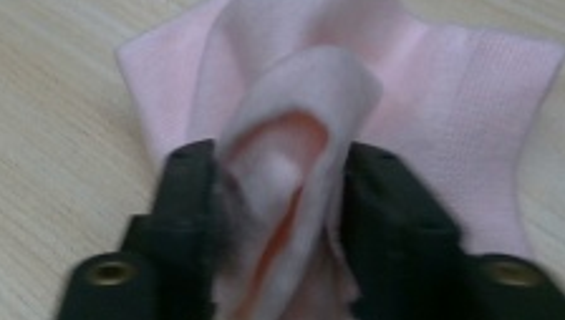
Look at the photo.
Of point x=195, y=182 and point x=203, y=18, which is a longer way from the camera?
Point x=203, y=18.
whether point x=392, y=122 is farther from the viewer than point x=248, y=265
Yes.
What depth would a depth sensor at the camera report for point x=467, y=23?
148 millimetres.
What is the direct line distance between point x=23, y=210 and point x=467, y=23?
122 millimetres.
How much distance separates the camera from point x=293, y=268?
77 millimetres.
How far does the camera sit from point x=23, y=210?
128 millimetres.
